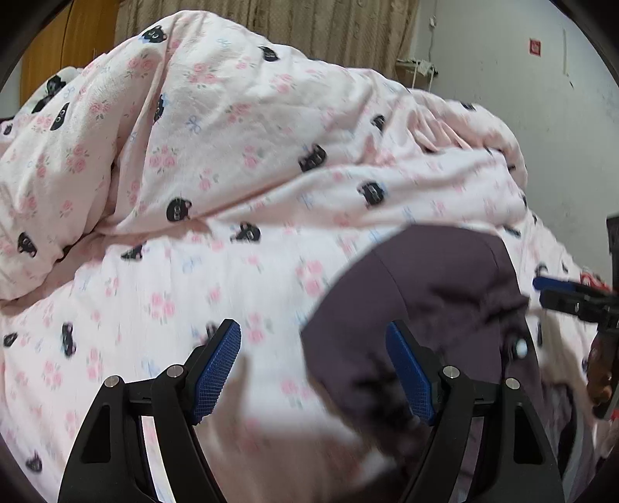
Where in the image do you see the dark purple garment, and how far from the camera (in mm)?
425,294, 150 millimeters
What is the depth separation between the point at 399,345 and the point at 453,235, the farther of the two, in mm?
Depth difference is 85 millimeters.
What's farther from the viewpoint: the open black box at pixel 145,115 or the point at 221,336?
I can't see the open black box here.
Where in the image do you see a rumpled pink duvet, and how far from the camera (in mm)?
232,154, 195 millimeters
